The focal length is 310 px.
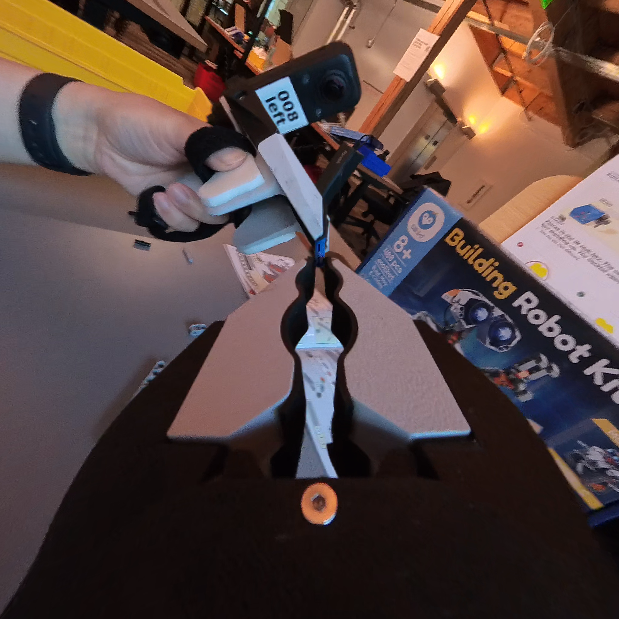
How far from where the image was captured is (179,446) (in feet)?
0.217

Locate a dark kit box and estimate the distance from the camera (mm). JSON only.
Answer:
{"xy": [536, 357], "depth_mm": 266}

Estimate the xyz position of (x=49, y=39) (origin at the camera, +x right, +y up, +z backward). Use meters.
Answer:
(-0.378, 0.395, -0.443)

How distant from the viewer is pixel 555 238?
14.26 inches

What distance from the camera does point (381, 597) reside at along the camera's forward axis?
1.71 inches

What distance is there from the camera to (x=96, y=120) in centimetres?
20.6

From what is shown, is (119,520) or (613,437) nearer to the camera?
(119,520)

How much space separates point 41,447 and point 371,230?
3289 millimetres

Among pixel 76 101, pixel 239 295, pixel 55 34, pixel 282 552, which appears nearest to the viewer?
pixel 282 552

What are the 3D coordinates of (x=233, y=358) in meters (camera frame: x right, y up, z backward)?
(-0.020, -0.012, -0.085)

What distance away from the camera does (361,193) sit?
2477mm

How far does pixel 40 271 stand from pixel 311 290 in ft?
0.858

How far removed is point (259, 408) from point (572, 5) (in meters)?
5.368

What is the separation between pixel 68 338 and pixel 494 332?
35.8cm

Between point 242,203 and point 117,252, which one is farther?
point 117,252

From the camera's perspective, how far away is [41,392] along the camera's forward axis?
211 mm

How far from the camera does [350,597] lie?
0.044m

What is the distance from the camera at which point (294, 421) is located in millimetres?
79
